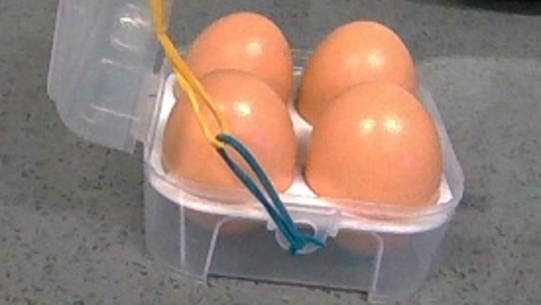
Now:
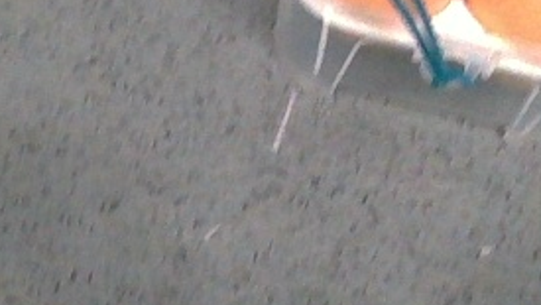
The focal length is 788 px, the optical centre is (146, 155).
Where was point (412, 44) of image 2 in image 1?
[264, 215]
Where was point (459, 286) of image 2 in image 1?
out of view
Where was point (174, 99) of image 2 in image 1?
[55, 302]
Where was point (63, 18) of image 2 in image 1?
out of view
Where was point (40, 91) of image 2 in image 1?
out of view
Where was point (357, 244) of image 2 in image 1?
out of view
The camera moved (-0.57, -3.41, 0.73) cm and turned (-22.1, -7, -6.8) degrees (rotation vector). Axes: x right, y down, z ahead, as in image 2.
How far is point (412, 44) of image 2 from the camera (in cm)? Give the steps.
Match in image 1: (264, 215)
Lens distortion: small
With the camera's turn undone = (264, 215) rotated by (22.1, 7, 6.8) degrees = (384, -78)
Shift in y = -78 - 44 = -122 px
Pixels from centre = -78 - 155 = -233 px
Depth = (focal length * move down - pixels from centre * move ahead) / shift = (788 * (-3.41) - (-233) * 0.73) / (-122) = (-2687.08 - (-170.09)) / (-122) = -2516.99 / (-122) = 20.6 cm
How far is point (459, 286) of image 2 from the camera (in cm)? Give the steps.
Match in image 1: out of view, so can't triangulate
Depth: about 20.6 cm
